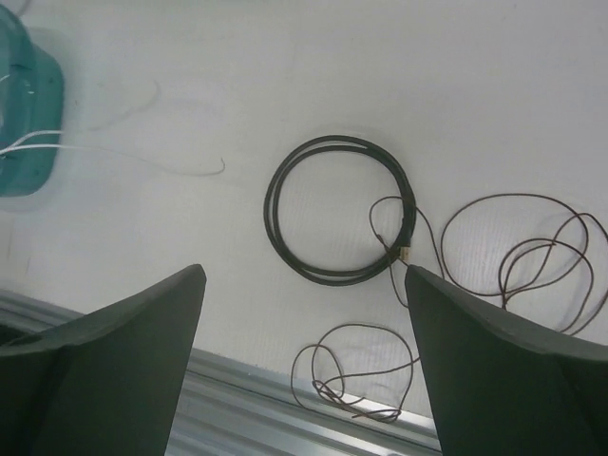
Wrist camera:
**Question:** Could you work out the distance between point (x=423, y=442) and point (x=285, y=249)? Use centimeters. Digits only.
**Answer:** 23.2

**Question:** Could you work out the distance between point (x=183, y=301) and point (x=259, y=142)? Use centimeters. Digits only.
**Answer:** 31.0

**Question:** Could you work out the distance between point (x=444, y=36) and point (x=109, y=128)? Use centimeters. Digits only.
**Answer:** 40.6

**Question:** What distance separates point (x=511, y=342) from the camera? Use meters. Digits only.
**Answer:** 0.074

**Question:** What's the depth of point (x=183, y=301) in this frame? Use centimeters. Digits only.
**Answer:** 12.5

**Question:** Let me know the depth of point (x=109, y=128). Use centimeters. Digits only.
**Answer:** 47.2

